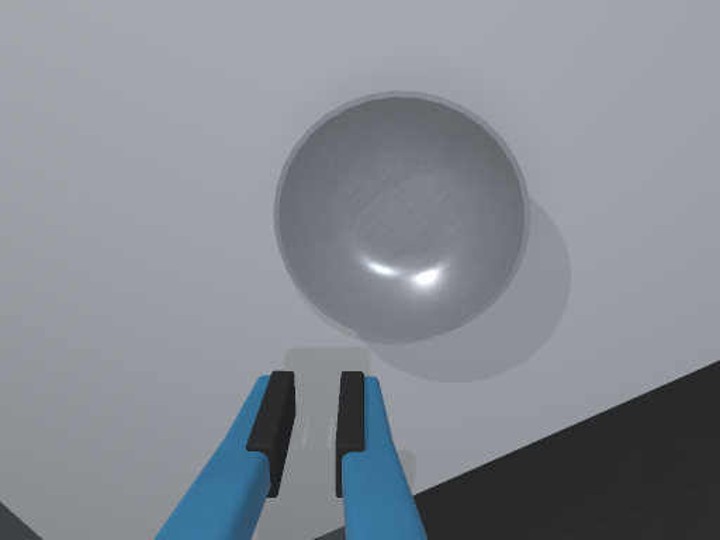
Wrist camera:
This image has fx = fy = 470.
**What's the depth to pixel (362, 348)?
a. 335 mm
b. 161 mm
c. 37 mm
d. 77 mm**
a

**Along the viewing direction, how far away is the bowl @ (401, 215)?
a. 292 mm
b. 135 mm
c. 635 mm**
a

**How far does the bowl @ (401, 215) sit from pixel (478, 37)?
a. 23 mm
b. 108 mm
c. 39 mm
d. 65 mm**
b

